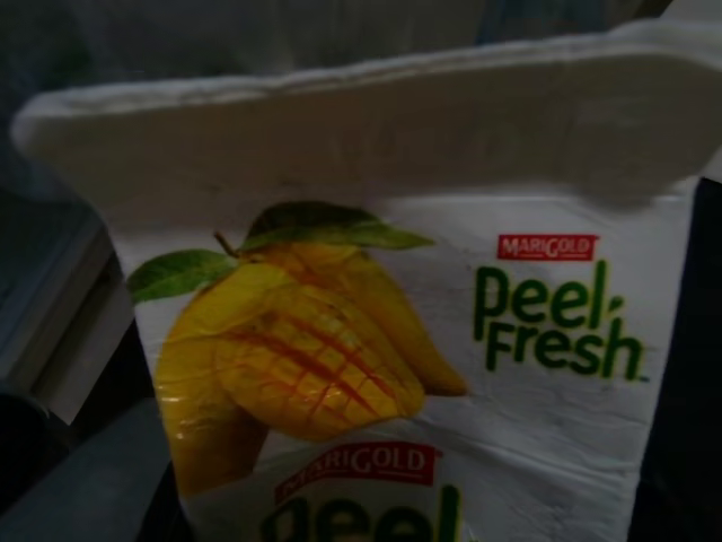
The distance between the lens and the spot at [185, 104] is 6.0 centimeters.
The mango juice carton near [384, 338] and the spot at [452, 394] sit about 1.3 centimeters from each other.
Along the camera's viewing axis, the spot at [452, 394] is 6.5 centimeters out.
